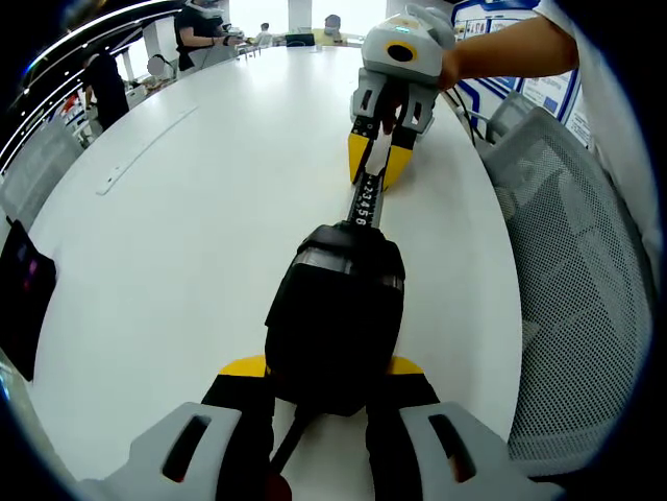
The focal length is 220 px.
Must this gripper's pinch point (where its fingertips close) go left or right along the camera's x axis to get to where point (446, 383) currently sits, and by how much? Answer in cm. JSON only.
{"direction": "right", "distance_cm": 8.6}

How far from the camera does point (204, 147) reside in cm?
26.2

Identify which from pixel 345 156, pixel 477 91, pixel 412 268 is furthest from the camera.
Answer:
pixel 477 91

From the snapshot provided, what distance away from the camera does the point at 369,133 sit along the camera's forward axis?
0.638ft

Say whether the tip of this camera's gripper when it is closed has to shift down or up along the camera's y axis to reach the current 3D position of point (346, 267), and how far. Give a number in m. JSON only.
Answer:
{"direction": "up", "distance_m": 0.054}

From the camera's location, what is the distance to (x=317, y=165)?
0.775 feet

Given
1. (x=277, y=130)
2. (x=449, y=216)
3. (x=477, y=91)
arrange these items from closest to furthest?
(x=449, y=216) < (x=277, y=130) < (x=477, y=91)

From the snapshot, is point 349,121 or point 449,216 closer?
point 449,216

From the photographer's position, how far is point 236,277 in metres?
0.163

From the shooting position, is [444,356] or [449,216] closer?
[444,356]

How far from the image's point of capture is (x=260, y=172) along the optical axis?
0.746 ft

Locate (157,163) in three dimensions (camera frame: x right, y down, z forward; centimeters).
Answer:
(-26.8, -14.2, 25.0)

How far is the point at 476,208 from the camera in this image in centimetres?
21.8

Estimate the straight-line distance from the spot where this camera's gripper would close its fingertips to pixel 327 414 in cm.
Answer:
4.4

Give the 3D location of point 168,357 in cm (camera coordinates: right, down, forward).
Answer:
(-12.4, 8.1, 12.4)

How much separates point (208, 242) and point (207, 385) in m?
0.121

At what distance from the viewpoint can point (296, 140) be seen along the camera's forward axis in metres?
0.266

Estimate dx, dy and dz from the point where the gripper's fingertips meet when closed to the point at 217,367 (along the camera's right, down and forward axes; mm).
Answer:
(-82, 22, 11)

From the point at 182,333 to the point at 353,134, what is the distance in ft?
0.775

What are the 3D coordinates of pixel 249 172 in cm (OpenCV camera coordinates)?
(-8.9, -9.1, 22.8)

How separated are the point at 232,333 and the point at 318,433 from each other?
92 millimetres

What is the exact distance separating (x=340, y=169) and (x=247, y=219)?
0.378ft

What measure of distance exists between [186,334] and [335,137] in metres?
0.286

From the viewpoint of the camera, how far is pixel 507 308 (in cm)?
15.7

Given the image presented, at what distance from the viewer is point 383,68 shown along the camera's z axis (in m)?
0.156

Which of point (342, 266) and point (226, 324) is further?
point (226, 324)

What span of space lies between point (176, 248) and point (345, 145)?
231 millimetres
